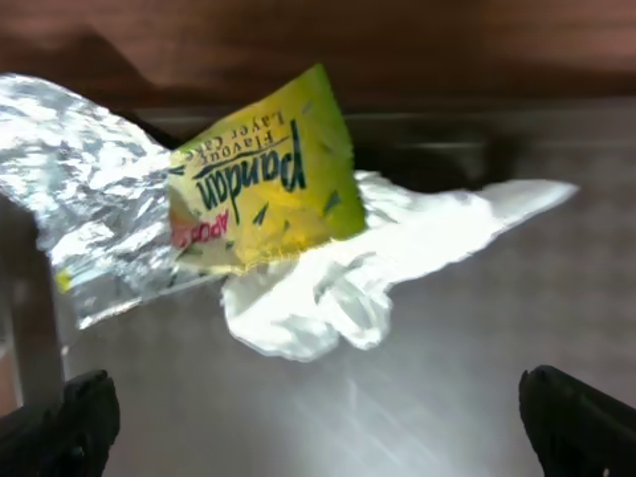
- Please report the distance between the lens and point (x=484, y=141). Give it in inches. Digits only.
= 6.3
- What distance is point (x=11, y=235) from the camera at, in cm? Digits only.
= 16.7
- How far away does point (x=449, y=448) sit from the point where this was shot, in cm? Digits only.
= 18.6
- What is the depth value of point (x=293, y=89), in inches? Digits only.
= 5.2
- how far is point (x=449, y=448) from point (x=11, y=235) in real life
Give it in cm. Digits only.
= 20.1
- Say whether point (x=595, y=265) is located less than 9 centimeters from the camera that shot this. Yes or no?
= No
